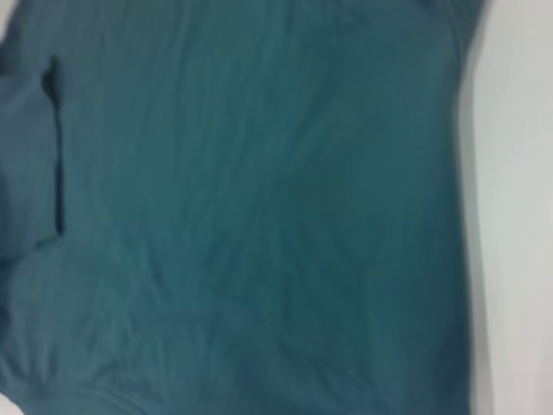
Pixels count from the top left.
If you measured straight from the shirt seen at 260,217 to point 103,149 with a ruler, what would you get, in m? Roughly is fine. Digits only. 0.18
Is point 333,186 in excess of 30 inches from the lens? Nope
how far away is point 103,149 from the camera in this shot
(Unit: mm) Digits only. 420
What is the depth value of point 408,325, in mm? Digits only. 248
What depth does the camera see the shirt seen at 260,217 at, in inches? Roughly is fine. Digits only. 12
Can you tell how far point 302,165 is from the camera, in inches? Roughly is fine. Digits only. 12
